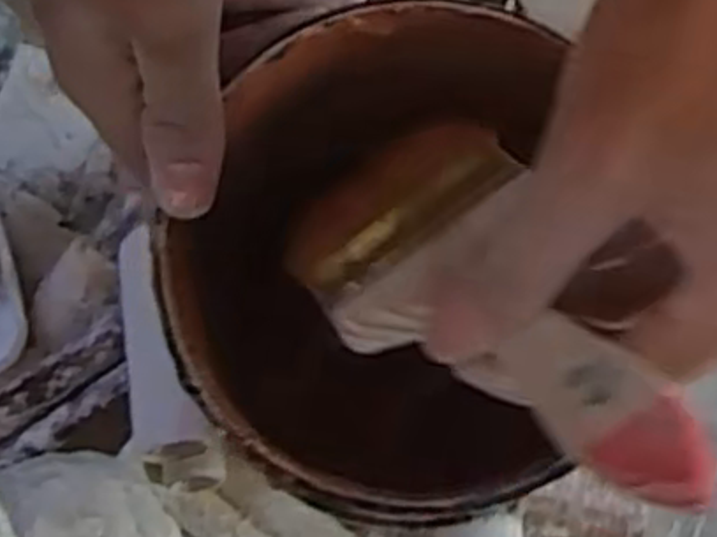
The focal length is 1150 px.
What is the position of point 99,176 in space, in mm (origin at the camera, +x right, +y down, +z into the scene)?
(-117, -41, 520)

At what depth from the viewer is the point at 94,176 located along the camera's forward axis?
20.47 inches

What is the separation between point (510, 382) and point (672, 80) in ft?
0.270

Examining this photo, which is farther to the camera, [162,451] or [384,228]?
[162,451]

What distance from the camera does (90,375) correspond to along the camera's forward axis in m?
0.474

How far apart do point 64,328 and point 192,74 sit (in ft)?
0.649

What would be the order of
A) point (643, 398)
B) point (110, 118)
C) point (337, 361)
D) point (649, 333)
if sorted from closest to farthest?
point (643, 398) → point (649, 333) → point (110, 118) → point (337, 361)

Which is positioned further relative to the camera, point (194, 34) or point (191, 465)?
point (191, 465)

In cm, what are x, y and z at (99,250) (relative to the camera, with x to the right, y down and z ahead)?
(-11.1, -0.8, 49.5)

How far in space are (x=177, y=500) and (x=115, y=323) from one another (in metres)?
0.079

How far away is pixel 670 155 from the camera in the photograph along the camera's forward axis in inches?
9.34

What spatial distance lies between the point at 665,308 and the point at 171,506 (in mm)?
264

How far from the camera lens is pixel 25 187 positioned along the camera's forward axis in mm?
517

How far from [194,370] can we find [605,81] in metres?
0.148

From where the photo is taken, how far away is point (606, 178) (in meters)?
0.242

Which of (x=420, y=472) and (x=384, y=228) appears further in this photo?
(x=420, y=472)

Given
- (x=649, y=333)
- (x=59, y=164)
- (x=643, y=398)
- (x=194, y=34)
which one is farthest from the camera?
(x=59, y=164)

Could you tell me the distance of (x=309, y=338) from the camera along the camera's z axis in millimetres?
618

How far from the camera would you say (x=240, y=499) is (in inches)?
18.08

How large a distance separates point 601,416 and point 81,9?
6.83 inches

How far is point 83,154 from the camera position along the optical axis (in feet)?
1.720

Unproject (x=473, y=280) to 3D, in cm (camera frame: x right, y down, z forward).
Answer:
(2.7, 0.3, 27.1)

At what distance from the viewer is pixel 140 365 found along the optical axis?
1.496 ft
